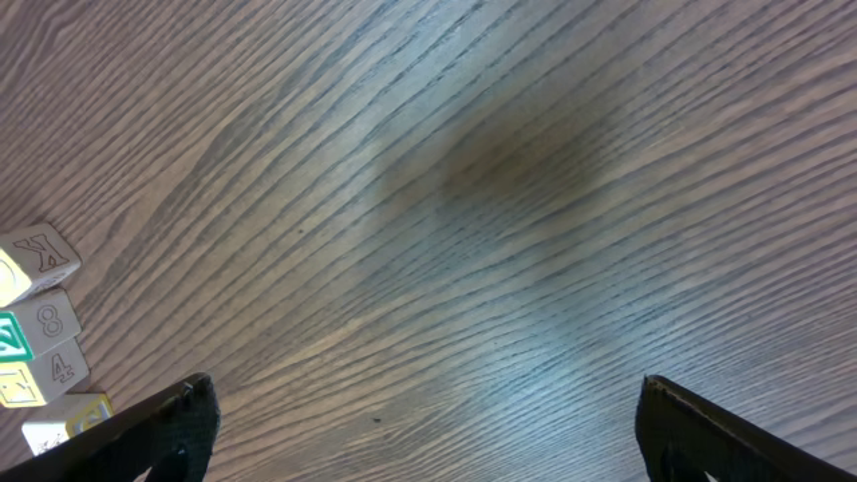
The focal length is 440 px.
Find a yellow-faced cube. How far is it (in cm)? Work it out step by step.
Location: (40, 379)
Edges: (34, 359), (49, 401)
Apparent span = √((49 − 34)² + (401 − 359)²) = 45 px
Real span ≈ 2.7 cm
Distance from the camera = focal length × real span ÷ apparent span = 440 × 2.7 ÷ 45 = 26.4 cm
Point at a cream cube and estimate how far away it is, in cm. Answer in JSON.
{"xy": [40, 260], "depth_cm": 23.2}
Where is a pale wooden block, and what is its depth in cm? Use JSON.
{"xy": [40, 323], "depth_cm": 24.6}
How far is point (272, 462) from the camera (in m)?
0.28
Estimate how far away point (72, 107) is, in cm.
22.3
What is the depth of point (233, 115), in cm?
21.3
